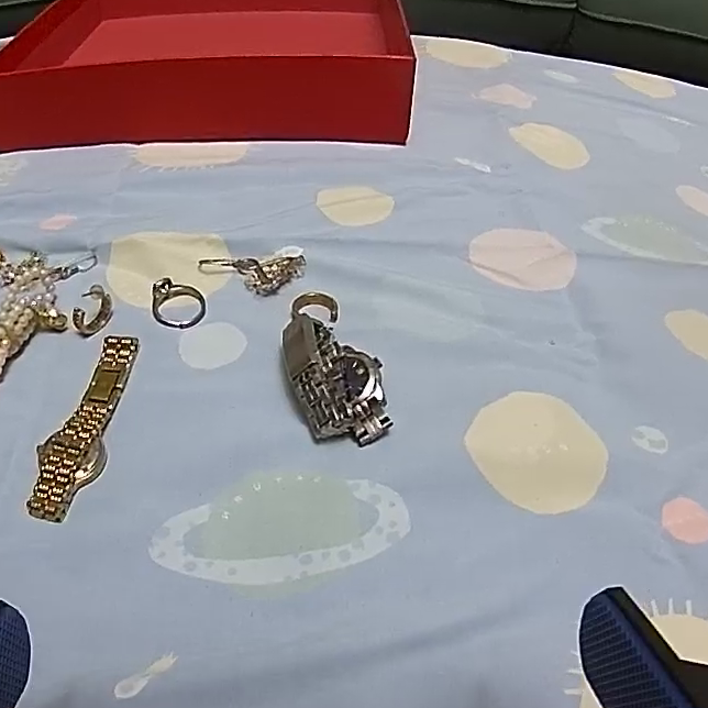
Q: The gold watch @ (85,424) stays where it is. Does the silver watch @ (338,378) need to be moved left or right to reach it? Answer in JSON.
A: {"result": "left"}
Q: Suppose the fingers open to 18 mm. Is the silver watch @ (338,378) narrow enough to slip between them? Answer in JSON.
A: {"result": false}
